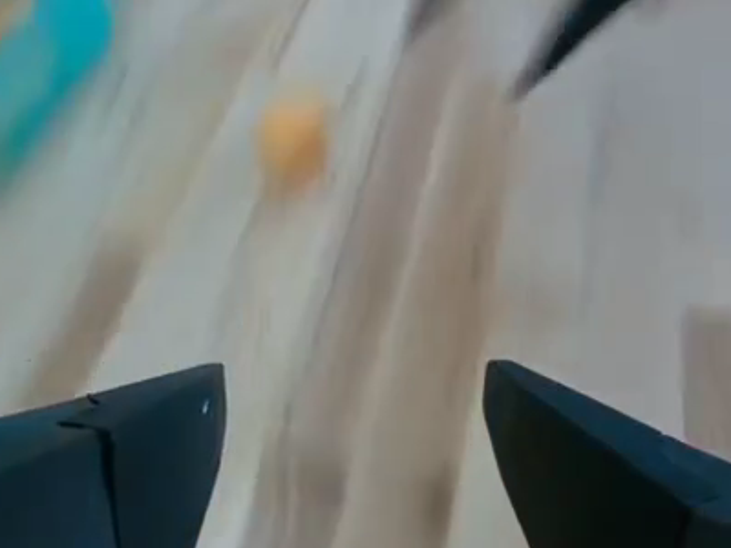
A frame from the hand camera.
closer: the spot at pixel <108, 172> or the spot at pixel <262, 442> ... spot at pixel <262, 442>
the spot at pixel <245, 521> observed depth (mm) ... 242
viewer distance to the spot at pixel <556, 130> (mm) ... 362
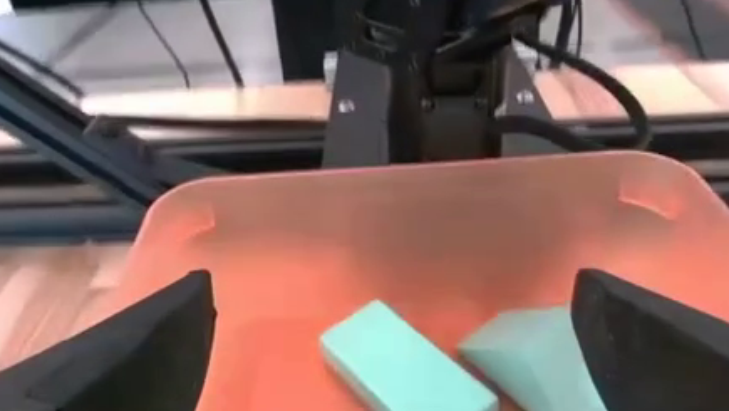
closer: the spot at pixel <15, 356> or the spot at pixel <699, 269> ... spot at pixel <699, 269>
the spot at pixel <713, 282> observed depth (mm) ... 177
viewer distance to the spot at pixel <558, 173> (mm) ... 196
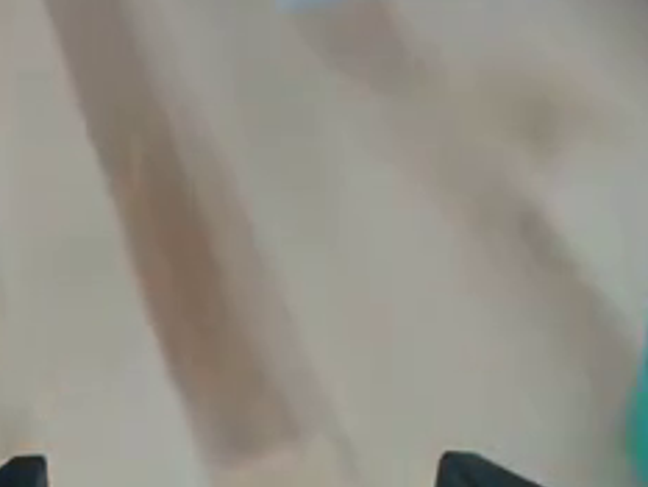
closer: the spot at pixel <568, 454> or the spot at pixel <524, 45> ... spot at pixel <568, 454>
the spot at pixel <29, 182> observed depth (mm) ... 317
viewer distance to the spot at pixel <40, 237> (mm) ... 300
